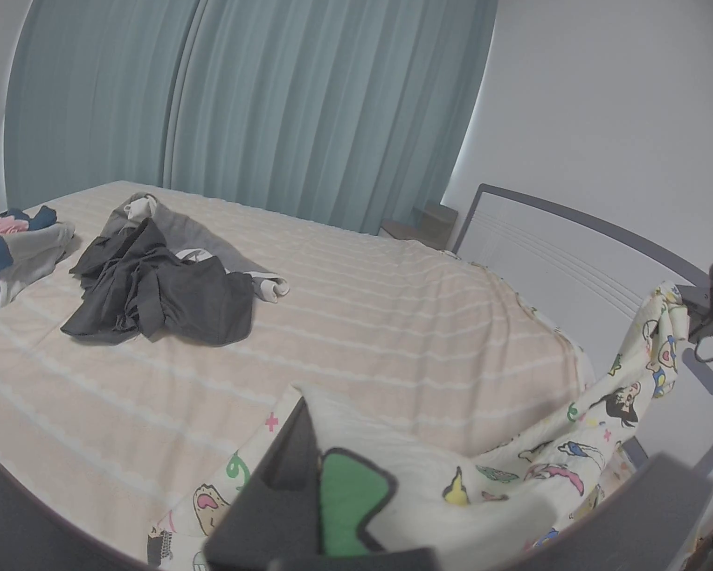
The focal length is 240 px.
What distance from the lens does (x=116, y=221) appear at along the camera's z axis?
1.270 ft

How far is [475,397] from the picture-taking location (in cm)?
38.6

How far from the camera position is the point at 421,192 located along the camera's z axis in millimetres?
1576

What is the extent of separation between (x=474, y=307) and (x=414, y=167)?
1.181m

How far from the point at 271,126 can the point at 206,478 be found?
4.628 feet

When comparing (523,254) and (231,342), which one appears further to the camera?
(523,254)

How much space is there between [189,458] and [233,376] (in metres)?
0.128

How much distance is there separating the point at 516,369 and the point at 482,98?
5.309ft

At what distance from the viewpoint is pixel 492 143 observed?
115.2 centimetres

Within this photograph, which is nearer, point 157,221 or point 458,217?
point 157,221

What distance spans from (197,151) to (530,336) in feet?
5.277

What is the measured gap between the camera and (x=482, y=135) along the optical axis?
1.220 meters

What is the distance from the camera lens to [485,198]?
1165mm

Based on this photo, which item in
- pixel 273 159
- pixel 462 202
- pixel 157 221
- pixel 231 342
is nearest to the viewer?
pixel 231 342

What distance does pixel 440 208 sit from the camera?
58.69 inches

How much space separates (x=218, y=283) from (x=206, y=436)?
23.4 cm

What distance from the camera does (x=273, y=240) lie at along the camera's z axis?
78.5 cm

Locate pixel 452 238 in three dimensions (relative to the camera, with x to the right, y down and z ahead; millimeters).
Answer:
(583, -273, 1409)

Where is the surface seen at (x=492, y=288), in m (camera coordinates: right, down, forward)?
(0.444, 0.013, 0.747)

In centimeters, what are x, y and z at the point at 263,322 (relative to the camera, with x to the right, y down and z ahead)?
(-16.9, 7.1, 42.3)

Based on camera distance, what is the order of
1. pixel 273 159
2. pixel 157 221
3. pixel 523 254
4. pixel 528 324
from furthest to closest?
pixel 273 159 → pixel 523 254 → pixel 528 324 → pixel 157 221

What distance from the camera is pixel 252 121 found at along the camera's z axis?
3.407 ft

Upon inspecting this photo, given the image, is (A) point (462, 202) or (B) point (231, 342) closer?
(B) point (231, 342)
